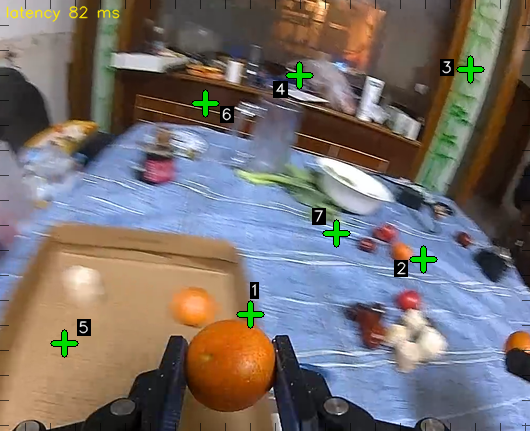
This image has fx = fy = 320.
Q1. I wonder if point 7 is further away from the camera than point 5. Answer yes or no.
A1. yes

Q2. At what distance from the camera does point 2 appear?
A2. 50.8 cm

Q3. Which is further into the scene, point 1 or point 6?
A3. point 6

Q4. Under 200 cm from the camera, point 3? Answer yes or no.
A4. yes

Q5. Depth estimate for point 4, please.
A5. 118.4 cm

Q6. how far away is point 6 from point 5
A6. 105.2 cm

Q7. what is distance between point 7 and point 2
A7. 17.0 cm

